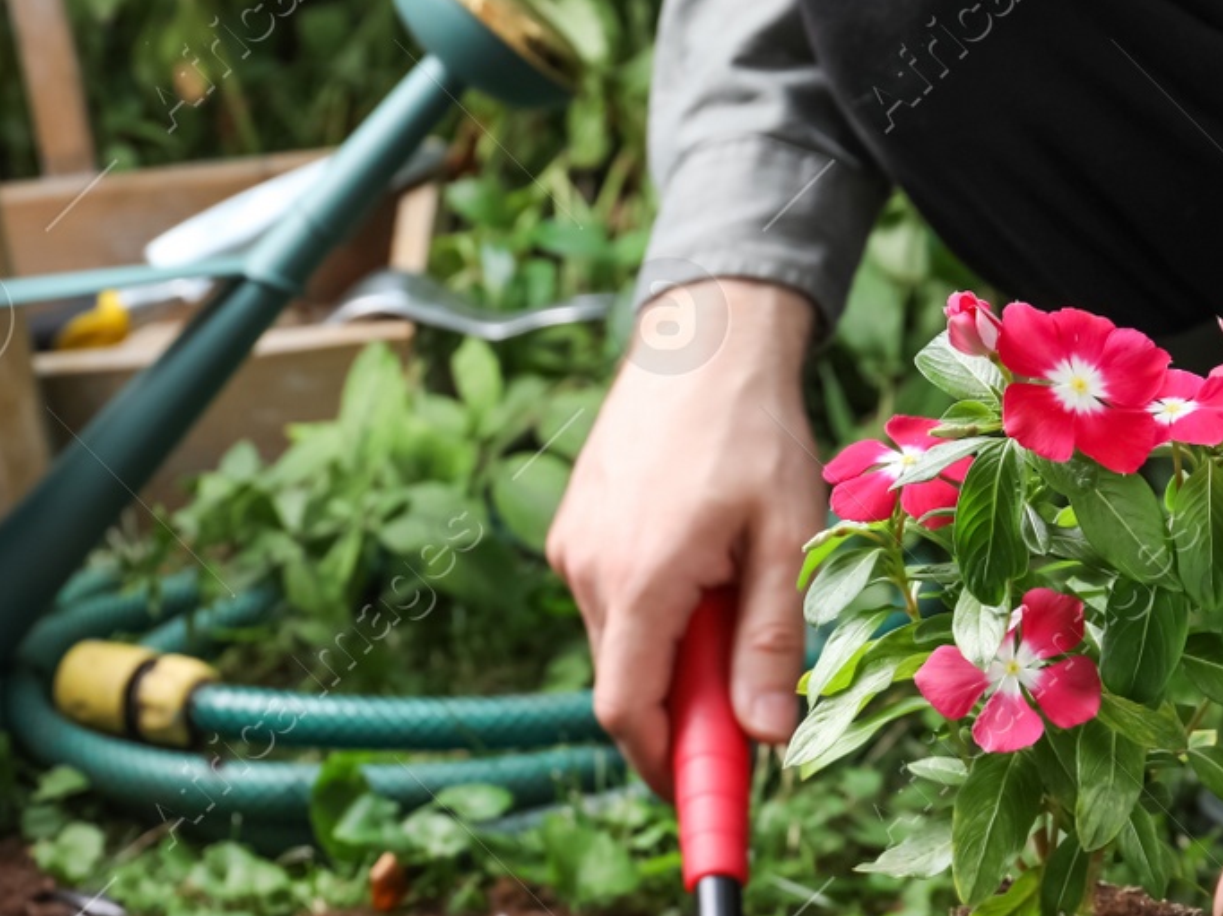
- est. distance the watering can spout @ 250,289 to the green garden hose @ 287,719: 0.2 m
